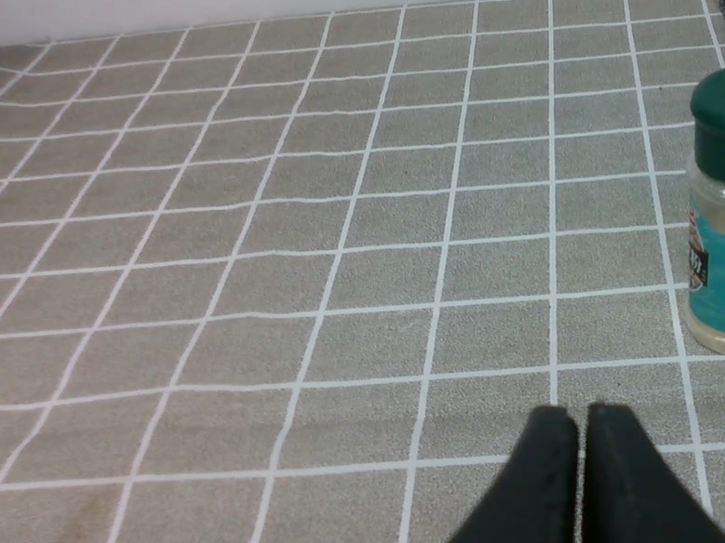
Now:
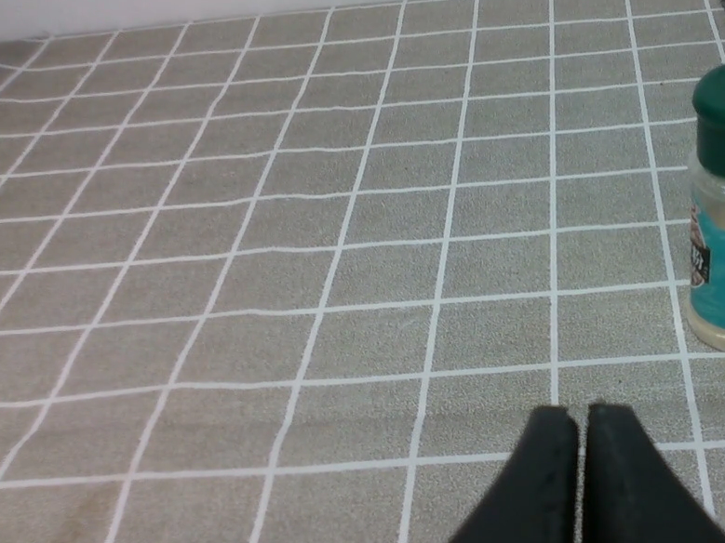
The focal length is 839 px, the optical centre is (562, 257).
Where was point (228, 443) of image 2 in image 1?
[229, 445]
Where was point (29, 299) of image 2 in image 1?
[30, 303]
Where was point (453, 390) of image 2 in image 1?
[453, 393]
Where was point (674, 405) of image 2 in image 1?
[673, 408]
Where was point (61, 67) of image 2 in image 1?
[63, 71]
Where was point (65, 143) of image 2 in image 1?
[67, 147]
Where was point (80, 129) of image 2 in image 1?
[81, 133]
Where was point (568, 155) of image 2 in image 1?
[567, 159]
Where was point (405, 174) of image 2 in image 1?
[405, 178]
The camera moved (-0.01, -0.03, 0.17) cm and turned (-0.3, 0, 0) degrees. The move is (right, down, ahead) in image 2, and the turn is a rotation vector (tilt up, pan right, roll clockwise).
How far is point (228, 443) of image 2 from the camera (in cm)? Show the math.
Match in image 1: (229, 445)
Lens distortion: small
Corrected for the turn = (229, 445) rotated by (0.3, 0, 0) degrees = (229, 440)
Shift in y = 440 - 443 = -3 px, too small to triangulate
Depth: about 29.6 cm
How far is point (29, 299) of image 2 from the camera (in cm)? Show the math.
Match in image 1: (30, 303)
Lens distortion: small
Corrected for the turn = (30, 303) rotated by (0.3, 0, 0) degrees = (30, 299)
Shift in x = 30 - 29 = 1 px, too small to triangulate
Depth: about 36.3 cm
